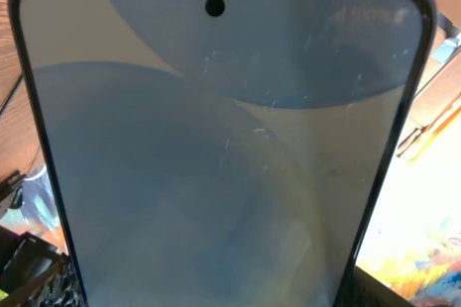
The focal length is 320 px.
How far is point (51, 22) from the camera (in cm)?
6.0
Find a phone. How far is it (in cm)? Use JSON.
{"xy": [220, 93], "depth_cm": 6.5}
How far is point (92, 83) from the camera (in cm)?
6.5
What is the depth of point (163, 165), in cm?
7.3
